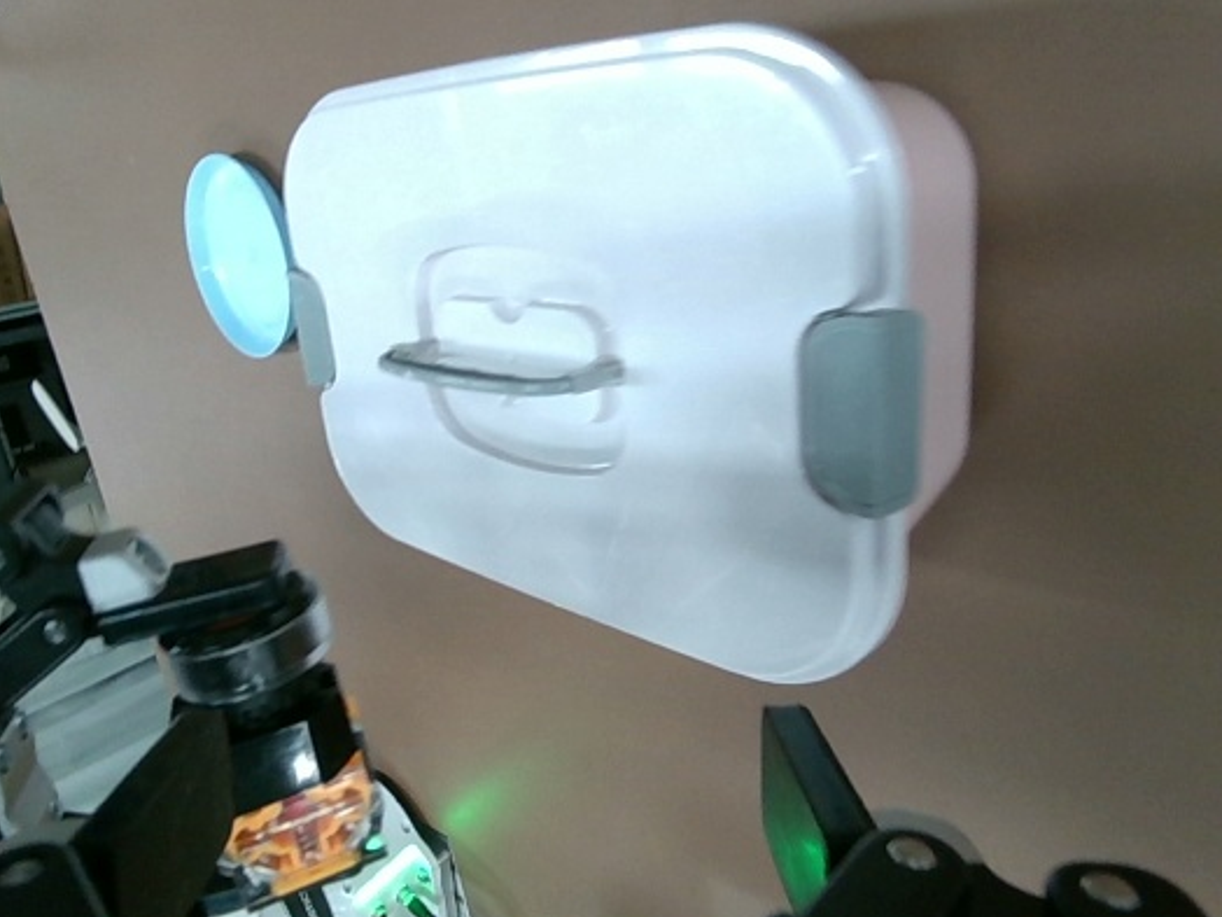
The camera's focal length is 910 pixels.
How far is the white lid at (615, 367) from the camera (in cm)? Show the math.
True size ~ 23.7 cm
Edges: (577, 48), (648, 639)
Size in pixels = sqrt((648 - 577)**2 + (639 - 48)**2) = 595 px
Depth = focal length * true size / size in pixels = 910 * 23.7 / 595 = 36.2 cm
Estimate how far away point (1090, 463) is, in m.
0.383
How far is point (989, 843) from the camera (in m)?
0.471
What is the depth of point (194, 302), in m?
0.959
